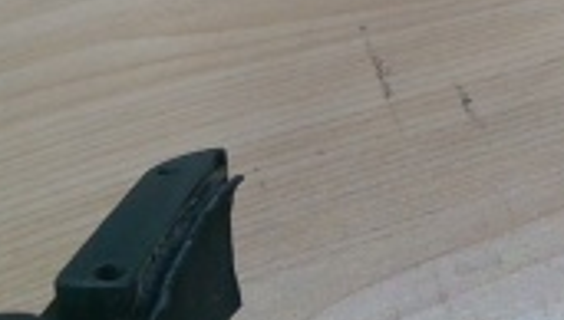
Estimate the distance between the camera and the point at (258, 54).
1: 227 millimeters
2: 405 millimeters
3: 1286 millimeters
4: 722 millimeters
1
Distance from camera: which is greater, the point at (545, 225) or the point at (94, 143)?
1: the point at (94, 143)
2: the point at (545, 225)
1
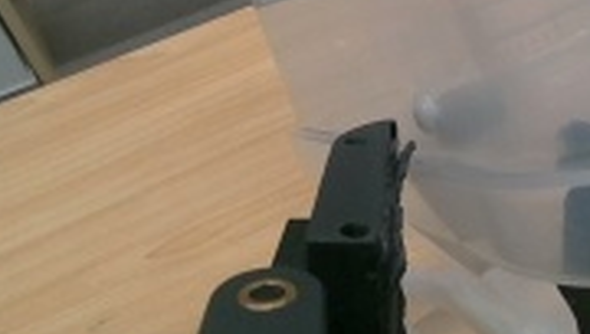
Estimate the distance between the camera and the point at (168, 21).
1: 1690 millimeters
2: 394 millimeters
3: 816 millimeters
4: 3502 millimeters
1
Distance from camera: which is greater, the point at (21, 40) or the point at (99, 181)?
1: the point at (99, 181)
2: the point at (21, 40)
2
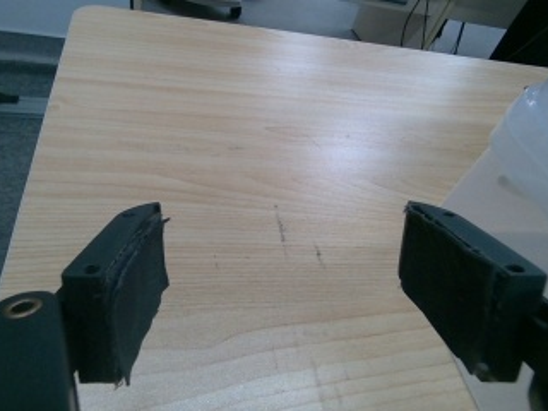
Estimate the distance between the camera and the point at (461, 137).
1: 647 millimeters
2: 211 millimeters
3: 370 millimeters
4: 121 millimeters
3
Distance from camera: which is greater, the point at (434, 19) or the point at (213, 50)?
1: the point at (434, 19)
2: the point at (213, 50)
1
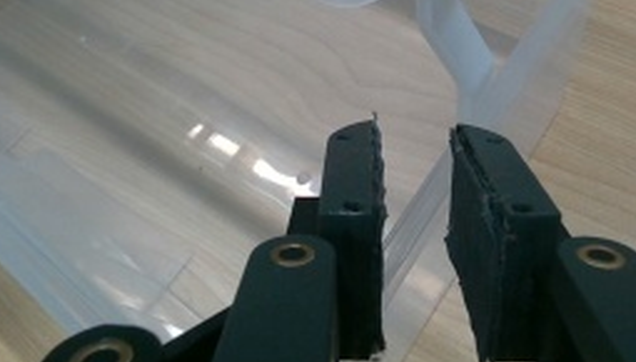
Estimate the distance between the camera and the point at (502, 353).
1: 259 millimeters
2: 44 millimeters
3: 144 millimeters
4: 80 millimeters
4
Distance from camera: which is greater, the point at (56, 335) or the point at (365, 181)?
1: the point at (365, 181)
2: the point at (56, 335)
2
